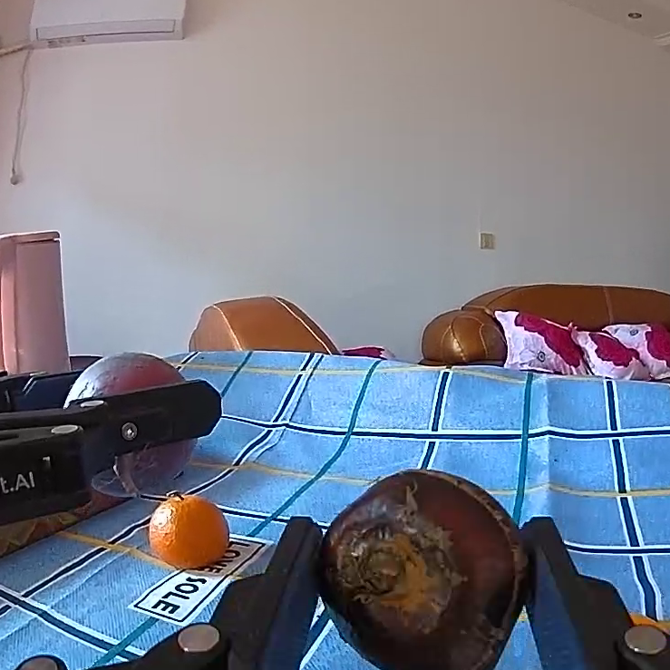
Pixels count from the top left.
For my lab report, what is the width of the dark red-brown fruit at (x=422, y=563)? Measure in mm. Somewhere near 40 millimeters.
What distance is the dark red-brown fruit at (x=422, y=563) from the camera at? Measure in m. It's about 0.097 meters away.
